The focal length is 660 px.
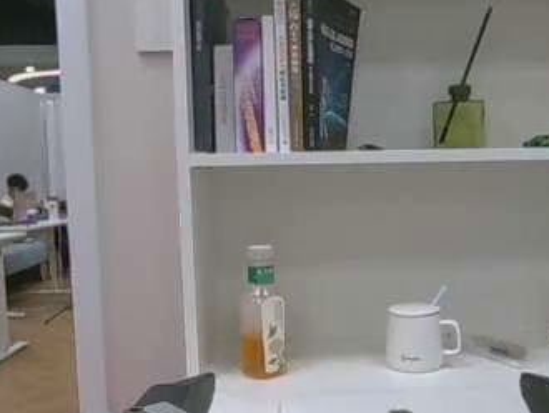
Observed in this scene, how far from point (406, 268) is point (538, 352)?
0.912 ft

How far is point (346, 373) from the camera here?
1.01m

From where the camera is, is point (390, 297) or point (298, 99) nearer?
point (298, 99)

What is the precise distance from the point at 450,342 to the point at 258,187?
0.44 metres

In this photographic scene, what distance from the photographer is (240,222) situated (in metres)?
1.22

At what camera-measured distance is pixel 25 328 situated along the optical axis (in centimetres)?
457.0

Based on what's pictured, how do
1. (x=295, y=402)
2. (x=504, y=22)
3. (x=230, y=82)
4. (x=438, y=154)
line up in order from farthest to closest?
(x=504, y=22) → (x=230, y=82) → (x=438, y=154) → (x=295, y=402)

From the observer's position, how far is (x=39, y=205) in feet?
18.17

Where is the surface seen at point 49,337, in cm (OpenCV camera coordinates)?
(-144.9, 85.0, 434.8)

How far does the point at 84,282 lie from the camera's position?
1231 mm

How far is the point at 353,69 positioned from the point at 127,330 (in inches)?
25.06

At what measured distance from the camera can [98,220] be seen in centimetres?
123.4

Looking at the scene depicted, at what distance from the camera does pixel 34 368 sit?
368.7cm

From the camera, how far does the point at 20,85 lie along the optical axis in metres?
6.27

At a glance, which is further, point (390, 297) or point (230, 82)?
point (390, 297)

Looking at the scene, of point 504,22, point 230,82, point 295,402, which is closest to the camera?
point 295,402

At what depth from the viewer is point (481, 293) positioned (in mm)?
1209

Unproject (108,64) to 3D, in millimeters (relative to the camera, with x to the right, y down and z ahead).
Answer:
(-294, -254, 1219)

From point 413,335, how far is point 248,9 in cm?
63.2

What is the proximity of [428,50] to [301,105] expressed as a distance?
0.32 meters

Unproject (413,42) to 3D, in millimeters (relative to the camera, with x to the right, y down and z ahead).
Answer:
(253, -297, 1186)

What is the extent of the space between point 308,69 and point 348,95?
0.18 meters

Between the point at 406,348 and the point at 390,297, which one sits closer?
the point at 406,348
